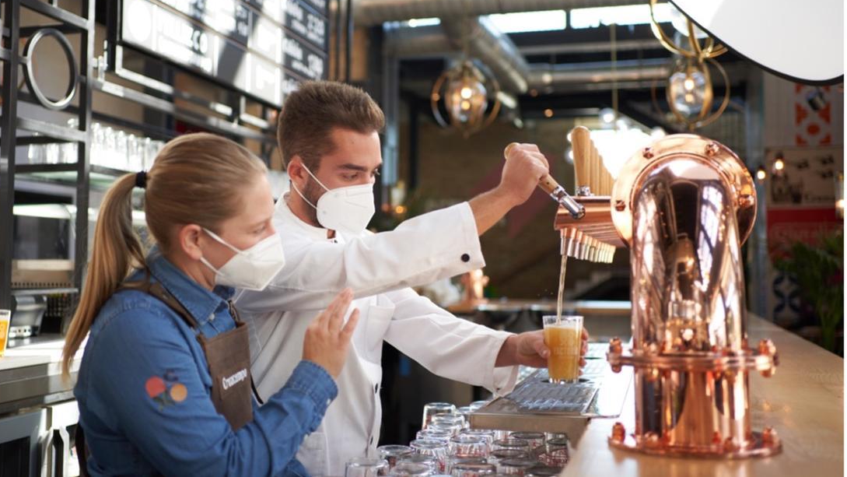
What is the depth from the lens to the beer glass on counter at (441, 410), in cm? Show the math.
Opposite edges: (421, 424), (455, 406)
True size parallel to the image plane: about 9.0 cm
Apparent size = sqrt((455 - 421)^2 + (424 - 406)^2) = 38 px
Focal length: about 950 px
Distance from the camera = focal length * true size / apparent size = 950 * 9.0 / 38 = 225.0 cm
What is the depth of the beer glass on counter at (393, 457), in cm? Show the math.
Opposite edges: (389, 467), (412, 449)
True size parallel to the image plane: about 5.0 cm
Apparent size = sqrt((412 - 389)^2 + (467 - 449)^2) = 29 px
Distance from the camera = focal length * true size / apparent size = 950 * 5.0 / 29 = 163.8 cm
